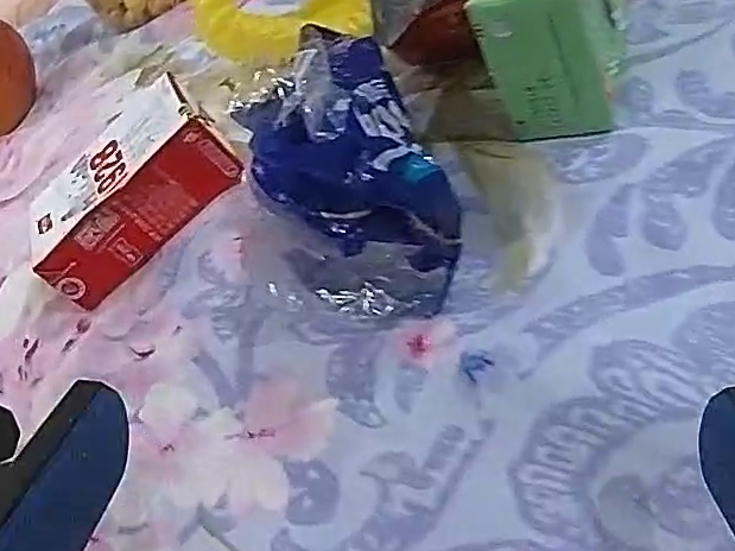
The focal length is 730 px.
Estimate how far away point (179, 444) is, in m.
0.191
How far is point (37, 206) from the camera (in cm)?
27.4
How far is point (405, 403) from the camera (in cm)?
17.2
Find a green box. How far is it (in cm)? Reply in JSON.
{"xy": [547, 18], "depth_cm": 19.2}
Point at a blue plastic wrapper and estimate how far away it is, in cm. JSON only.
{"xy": [369, 210], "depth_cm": 17.3}
